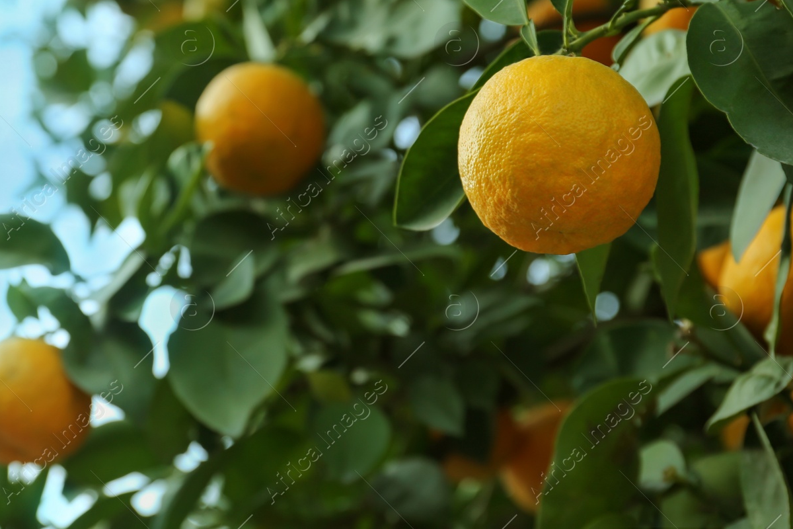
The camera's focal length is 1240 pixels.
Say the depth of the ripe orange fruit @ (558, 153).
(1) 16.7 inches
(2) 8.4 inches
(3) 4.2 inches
1
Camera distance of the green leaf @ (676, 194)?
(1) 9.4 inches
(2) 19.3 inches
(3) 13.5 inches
2
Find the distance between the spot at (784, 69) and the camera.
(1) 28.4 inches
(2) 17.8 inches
2
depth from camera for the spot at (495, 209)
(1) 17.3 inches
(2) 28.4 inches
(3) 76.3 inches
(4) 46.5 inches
1
